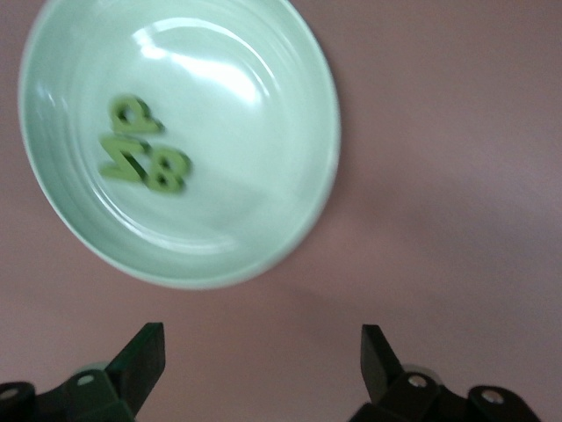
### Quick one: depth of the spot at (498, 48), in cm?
19.7 centimeters

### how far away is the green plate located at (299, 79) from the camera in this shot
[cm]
19.9 centimeters

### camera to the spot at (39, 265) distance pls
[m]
0.271 meters

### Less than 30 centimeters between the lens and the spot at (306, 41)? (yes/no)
yes

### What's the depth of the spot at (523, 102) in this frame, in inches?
8.0 inches

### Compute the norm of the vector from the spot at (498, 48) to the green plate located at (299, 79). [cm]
11.7 centimeters

